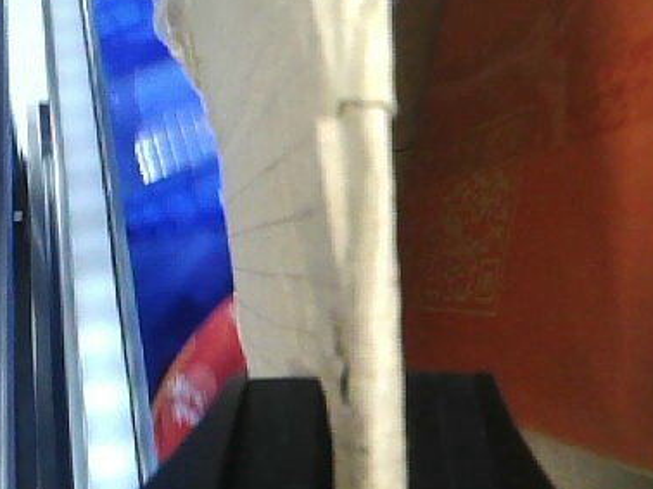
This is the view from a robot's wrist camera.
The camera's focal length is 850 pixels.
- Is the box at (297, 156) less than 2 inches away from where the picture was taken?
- no
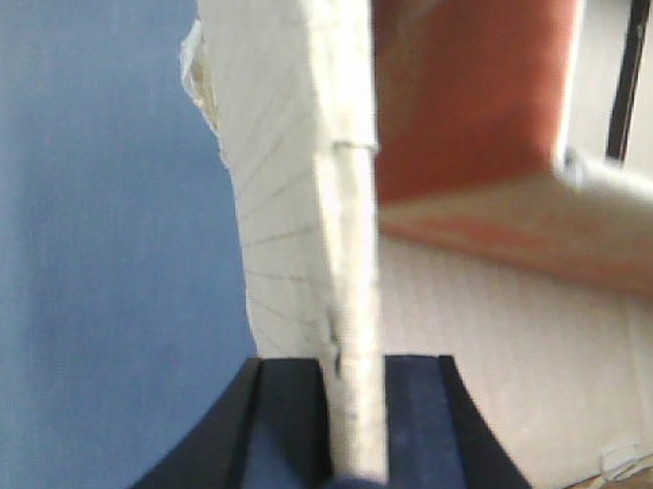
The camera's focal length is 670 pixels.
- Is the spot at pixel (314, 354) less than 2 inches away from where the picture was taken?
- no
